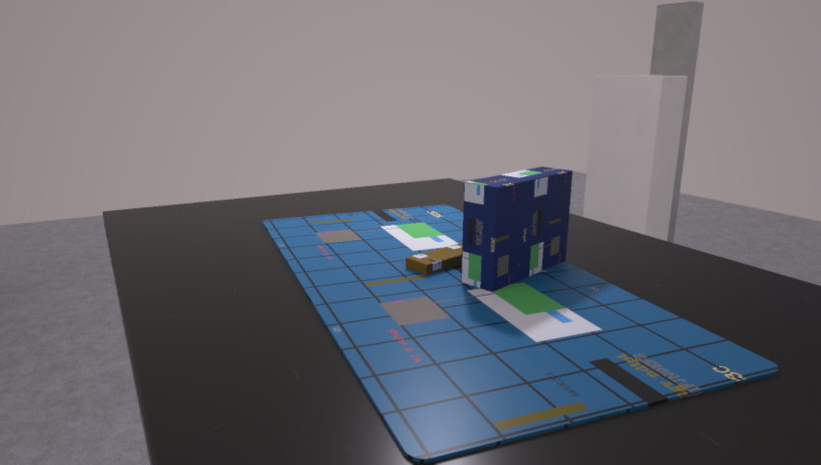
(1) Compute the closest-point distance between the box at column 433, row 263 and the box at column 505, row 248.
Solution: Roughly 0.03m.
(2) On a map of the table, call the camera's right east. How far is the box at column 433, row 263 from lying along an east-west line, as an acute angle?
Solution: Roughly 42 deg.
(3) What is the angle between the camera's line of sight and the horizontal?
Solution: Roughly 15 deg.
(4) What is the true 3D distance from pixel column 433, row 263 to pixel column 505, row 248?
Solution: Roughly 0.08m.
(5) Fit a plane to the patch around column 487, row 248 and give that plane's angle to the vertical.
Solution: Roughly 0 deg.
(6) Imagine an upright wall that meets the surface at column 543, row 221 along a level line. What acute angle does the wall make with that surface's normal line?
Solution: Roughly 90 deg.
